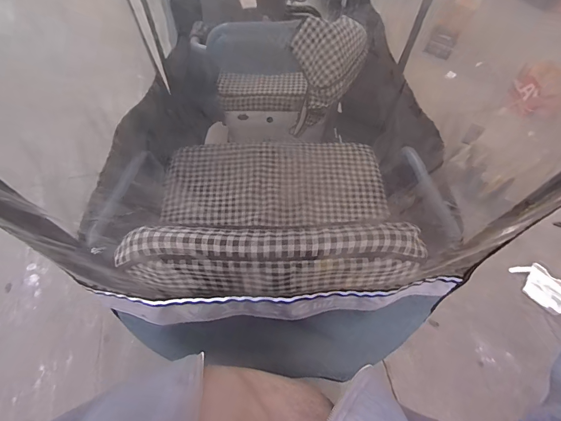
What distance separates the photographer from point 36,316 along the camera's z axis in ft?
4.753

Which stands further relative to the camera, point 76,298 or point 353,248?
point 76,298

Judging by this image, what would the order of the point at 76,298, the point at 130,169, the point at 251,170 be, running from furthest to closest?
the point at 76,298, the point at 251,170, the point at 130,169

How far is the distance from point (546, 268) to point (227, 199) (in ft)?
5.679

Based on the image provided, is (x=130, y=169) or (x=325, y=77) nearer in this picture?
(x=130, y=169)

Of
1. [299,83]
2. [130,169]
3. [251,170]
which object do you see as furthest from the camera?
[299,83]

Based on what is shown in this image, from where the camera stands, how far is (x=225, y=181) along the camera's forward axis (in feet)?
3.449

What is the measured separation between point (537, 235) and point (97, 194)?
7.122 feet

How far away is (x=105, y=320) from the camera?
1430mm

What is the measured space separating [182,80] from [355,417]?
1.473m

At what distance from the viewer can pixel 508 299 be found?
1592mm

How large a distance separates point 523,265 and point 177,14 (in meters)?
2.005

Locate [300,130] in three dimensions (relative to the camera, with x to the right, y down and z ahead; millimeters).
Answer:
(72, -292, 1195)

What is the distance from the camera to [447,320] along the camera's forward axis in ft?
5.463

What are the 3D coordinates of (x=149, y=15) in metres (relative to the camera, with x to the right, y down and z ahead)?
(-0.346, -0.514, 0.859)

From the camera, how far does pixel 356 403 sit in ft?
0.935

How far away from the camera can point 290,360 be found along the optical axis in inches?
39.70

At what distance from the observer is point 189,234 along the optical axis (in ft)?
1.853

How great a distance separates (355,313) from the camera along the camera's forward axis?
883 millimetres

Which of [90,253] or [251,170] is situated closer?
[90,253]

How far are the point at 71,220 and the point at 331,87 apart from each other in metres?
0.812

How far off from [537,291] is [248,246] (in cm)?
168.8

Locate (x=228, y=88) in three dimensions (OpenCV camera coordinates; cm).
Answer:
(-21.2, -49.6, 132.5)
